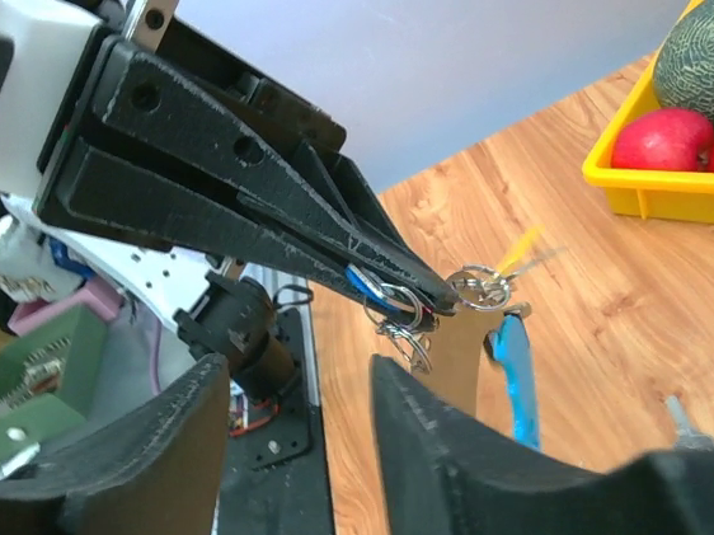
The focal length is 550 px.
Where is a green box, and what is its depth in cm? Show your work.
Position in the image: (55, 412)
Opposite edges: (1, 461), (85, 307)
Size in pixels = √((85 - 1)² + (461 - 307)²) = 175 px
Physical size ≈ 24.6 cm
Distance from the camera = focal length × physical size / size in pixels = 550 × 24.6 / 175 = 77.3 cm
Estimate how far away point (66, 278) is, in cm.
82.8
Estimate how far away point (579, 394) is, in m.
0.423
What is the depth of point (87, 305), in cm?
85.7
